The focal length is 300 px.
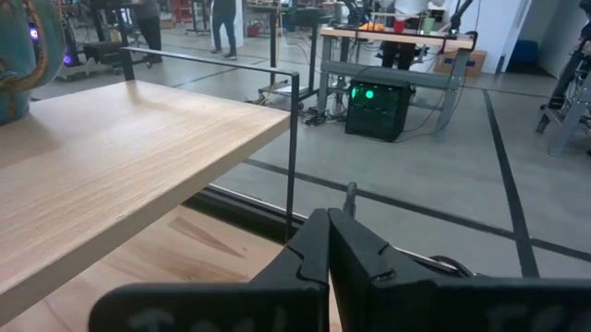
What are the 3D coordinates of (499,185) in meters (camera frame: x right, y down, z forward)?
(1.361, 0.123, 1.998)

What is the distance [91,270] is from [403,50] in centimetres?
300.2

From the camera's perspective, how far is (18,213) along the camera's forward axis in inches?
5.00

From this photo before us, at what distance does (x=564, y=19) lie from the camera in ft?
15.014

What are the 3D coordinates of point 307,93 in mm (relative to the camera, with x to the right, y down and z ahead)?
(130, -845, 3424)

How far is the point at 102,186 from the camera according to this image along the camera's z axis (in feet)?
0.480

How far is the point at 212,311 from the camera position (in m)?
0.036

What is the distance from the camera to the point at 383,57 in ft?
9.442

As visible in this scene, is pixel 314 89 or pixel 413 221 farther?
pixel 314 89

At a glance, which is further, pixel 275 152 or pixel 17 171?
pixel 275 152

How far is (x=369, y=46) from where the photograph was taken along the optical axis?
10.537 feet

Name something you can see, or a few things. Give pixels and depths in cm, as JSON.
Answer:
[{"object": "shelf", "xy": [120, 148], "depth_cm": 18.4}]

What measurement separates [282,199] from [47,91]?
3.206 metres

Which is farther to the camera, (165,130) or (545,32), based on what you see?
(545,32)

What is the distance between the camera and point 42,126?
0.210 m

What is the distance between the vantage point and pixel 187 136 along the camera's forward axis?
20.2cm

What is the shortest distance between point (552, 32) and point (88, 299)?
22.047ft

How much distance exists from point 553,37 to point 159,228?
6562 mm
